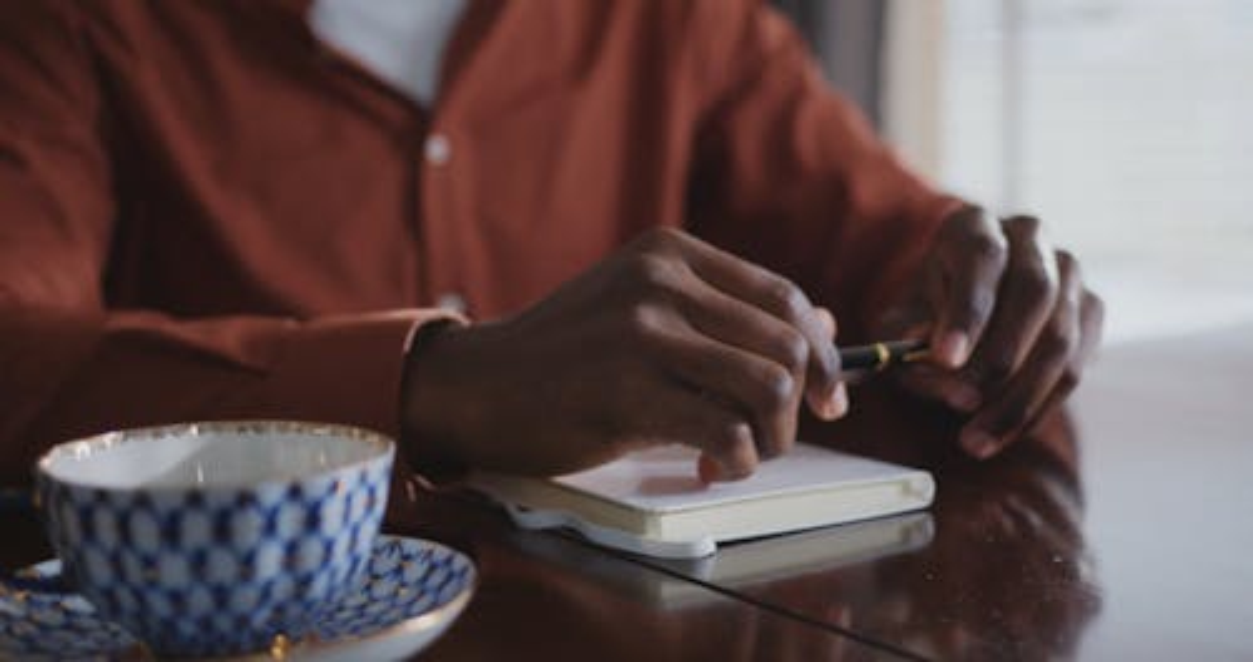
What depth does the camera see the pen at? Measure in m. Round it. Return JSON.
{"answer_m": 0.82}
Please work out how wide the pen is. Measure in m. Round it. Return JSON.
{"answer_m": 0.01}
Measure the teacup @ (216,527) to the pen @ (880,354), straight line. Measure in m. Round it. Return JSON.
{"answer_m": 0.31}
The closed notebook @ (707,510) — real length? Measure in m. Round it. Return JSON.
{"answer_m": 0.15}
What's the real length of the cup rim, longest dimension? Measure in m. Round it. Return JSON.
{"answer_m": 0.10}
